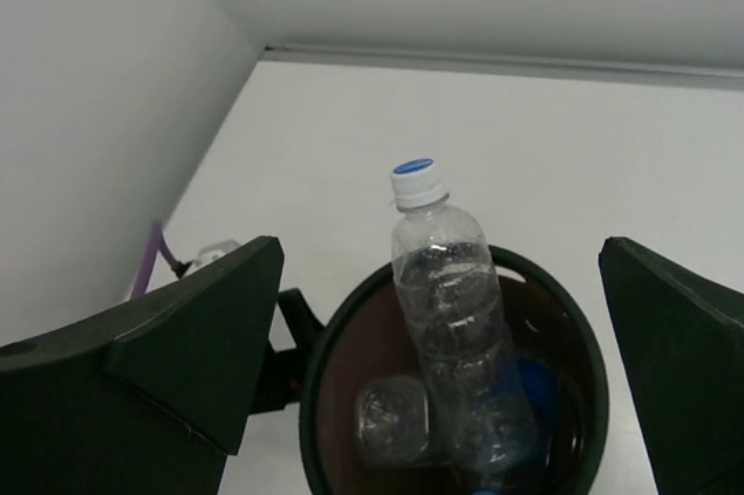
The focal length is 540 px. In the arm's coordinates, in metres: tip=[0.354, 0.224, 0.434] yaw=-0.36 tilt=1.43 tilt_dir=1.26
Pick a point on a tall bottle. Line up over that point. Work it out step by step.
Tall bottle: at (444, 268)
Where the gripper would land: (569, 420)
Gap right in the image ≈ -0.045 m
Gap up in the image ≈ 0.061 m
Image right, in the arm's axes = (cos(yaw), sin(yaw)) = (cos(-0.36), sin(-0.36)) = (0.936, -0.352)
Image up, in the arm's axes = (-sin(yaw), cos(yaw)) = (0.352, 0.936)
Move = gap right · image right + gap up · image up = -0.045 · (0.936, -0.352) + 0.061 · (0.352, 0.936) = (-0.021, 0.073) m
New position = tip + move = (0.354, 0.224) + (-0.021, 0.073) = (0.333, 0.297) m
Length of the move = √((-0.021)² + 0.073²) = 0.076 m
Already lined up (within 0.02 m)? 0.076 ≥ 0.02, so no
